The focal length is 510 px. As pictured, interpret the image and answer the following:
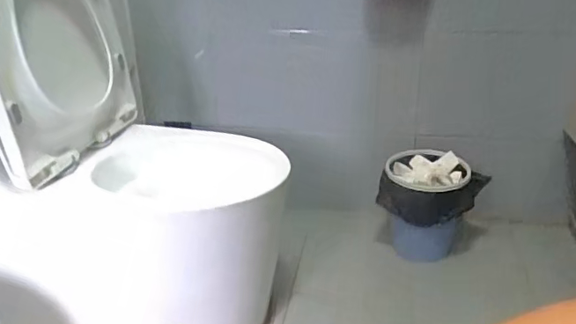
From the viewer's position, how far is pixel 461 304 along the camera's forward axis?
118.8 centimetres

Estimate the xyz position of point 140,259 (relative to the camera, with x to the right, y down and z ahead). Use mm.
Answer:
(-270, 179, 953)

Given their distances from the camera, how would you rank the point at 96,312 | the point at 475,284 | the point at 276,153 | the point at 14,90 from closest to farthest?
the point at 14,90 → the point at 96,312 → the point at 276,153 → the point at 475,284

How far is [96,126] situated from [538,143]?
1120 mm

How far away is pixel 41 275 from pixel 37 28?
0.52 metres

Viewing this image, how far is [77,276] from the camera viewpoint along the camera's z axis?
0.98 m

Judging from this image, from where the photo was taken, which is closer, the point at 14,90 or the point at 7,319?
the point at 14,90

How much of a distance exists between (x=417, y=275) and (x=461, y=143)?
0.37 meters

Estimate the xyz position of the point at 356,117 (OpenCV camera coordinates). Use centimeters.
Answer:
(20.7, -13.4, 152.9)

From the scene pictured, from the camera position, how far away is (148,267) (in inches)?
37.78

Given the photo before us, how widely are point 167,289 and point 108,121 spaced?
42.9 centimetres

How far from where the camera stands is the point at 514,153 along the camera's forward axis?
133.4cm

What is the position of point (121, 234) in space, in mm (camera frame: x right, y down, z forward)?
(-298, 131, 935)

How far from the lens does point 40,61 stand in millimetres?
1165

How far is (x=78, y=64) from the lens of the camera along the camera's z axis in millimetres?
1171

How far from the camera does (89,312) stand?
1.00m

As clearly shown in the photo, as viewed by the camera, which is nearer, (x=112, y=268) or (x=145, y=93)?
(x=112, y=268)

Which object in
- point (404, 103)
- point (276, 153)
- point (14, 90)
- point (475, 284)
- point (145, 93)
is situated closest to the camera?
point (14, 90)

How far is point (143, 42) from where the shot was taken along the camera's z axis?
1582 mm

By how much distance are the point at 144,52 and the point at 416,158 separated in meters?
0.90

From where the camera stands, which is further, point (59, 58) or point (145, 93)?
point (145, 93)

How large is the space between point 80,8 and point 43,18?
7.9 cm

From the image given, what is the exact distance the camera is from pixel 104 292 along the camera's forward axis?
3.240ft
